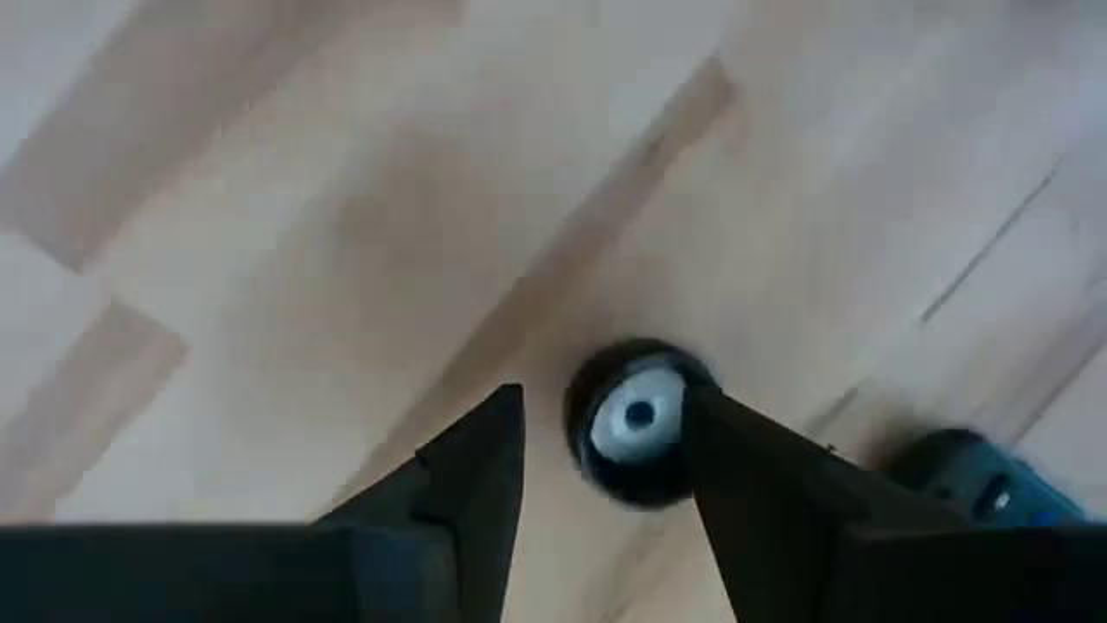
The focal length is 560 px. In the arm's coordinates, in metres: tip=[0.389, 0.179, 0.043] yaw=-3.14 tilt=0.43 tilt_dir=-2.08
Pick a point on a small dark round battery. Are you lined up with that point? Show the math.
Small dark round battery: pixel (639, 421)
Where the gripper would land: (592, 404)
Offset right in the picture ≈ 0.011 m
Offset up in the picture ≈ -0.004 m
Picture right, in the arm's axes = (cos(yaw), sin(yaw)) = (cos(-3.14), sin(-3.14)) = (-1.000, -0.002)
Picture up, in the arm's axes = (-sin(yaw), cos(yaw)) = (0.002, -1.000)
Move = offset right * picture right + offset up * picture up = 0.011 * (-1.000, -0.002) + (-0.004) * (0.002, -1.000) = (-0.011, 0.004) m
Goal = tip + move = (0.389, 0.179) + (-0.011, 0.004) = (0.378, 0.183) m
Length of the move = sqrt((-0.011)^2 + 0.004^2) = 0.012 m
Lined up (within 0.02 m)? 0.012 < 0.02, so yes
